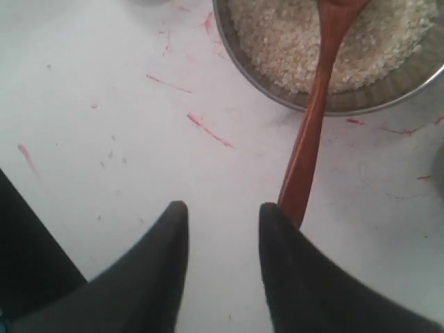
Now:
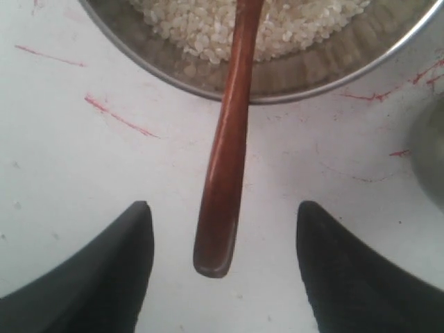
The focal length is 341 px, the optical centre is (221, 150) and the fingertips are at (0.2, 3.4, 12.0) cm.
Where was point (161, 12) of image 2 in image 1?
[264, 58]
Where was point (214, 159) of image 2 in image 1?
[296, 147]
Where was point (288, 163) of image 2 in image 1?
[335, 177]
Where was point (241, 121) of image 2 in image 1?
[316, 123]
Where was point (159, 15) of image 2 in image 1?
[262, 59]
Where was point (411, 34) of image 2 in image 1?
[430, 78]
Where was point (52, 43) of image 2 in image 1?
[172, 75]
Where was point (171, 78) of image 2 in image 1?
[267, 91]
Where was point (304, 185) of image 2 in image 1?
[348, 197]
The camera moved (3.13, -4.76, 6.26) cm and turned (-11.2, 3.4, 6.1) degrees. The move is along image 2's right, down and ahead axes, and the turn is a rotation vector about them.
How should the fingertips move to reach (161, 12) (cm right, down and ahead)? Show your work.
Same point in image 1: (264, 58)
Lens distortion: small
Without the rotation = (264, 58) rotated by (11.2, -3.4, -6.1) degrees = (232, -21)
Disparity in x = 232 − 161 = 71 px
Pixels from centre = 232 − 221 = 11 px
Depth = (focal length × move right − pixels from centre × move ahead) / disparity = (341 × 3.13 − 11 × 6.26) / 71 = (1067.33 − 68.86) / 71 = 998.47 / 71 = 14.1 cm
Right of the camera = (x − centre x) × depth / focal length = (161 − 221) × 14.1 / 341 = -2.5 cm
Down from the camera = (y − centre y) × depth / focal length = (12 − 150) × 14.1 / 341 = -5.7 cm
From the fingertips = (right, down, depth) − fingertips = (-2.5, -5.7, 14.1) − (0.2, 3.4, 12.0) = (-2.7, -9.1, 2.1) cm
Between the fingers? no
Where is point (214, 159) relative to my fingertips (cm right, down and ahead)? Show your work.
Same point in image 1: (296, 147)
Lens distortion: small
Without the rotation = (296, 147) rotated by (11.2, -3.4, -6.1) degrees = (272, 73)
Disparity in y = 73 − 159 = -86 px
Pixels from centre = 73 − 150 = -77 px
Depth = (focal length × move down − pixels from centre × move ahead) / disparity = (341 × (-4.76) − (-77) × 6.26) / (-86) = (-1623.16 − (-482.02)) / (-86) = -1141.14 / (-86) = 13.3 cm
Right of the camera = (x − centre x) × depth / focal length = (214 − 221) × 13.3 / 341 = -0.3 cm
Down from the camera = (y − centre y) × depth / focal length = (159 − 150) × 13.3 / 341 = 0.4 cm
From the fingertips = (right, down, depth) − fingertips = (-0.3, 0.4, 13.3) − (0.2, 3.4, 12.0) = (-0.5, -3.0, 1.3) cm
Between the fingers? no
